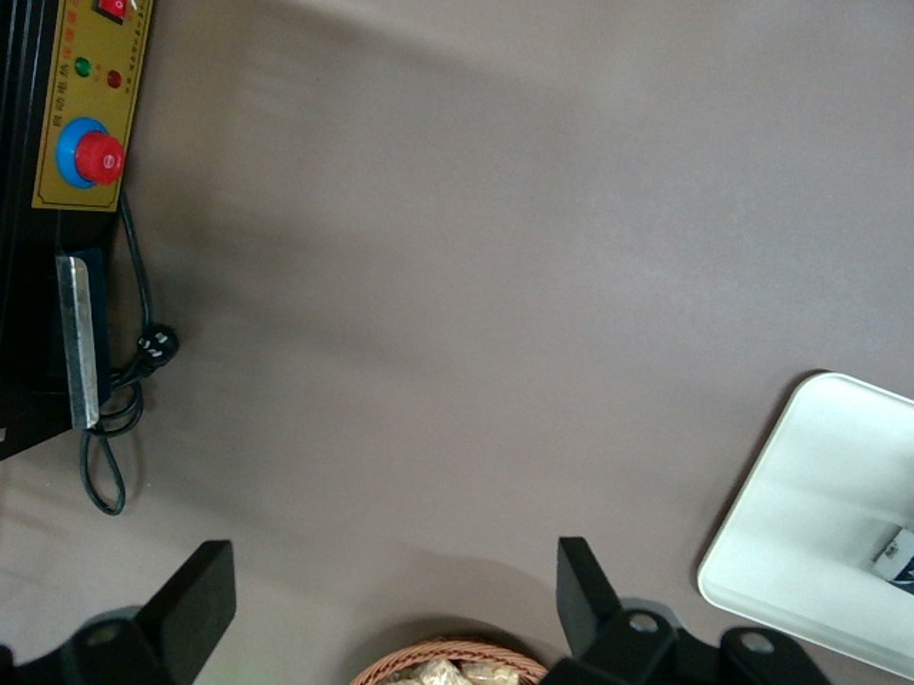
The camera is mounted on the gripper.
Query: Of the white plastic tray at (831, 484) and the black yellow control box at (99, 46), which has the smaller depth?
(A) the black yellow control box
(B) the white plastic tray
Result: A
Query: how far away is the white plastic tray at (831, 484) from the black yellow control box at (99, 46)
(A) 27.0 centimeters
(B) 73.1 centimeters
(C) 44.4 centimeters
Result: B
